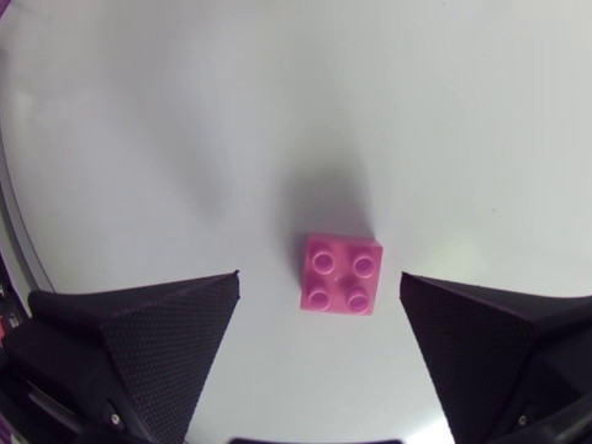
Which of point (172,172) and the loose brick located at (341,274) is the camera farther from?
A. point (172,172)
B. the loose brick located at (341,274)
A
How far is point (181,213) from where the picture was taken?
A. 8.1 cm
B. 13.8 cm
B
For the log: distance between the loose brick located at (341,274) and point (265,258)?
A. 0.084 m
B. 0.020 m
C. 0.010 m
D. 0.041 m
D
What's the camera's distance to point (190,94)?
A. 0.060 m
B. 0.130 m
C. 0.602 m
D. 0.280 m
B
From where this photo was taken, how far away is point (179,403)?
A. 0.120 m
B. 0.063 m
B
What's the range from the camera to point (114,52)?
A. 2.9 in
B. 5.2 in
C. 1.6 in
B
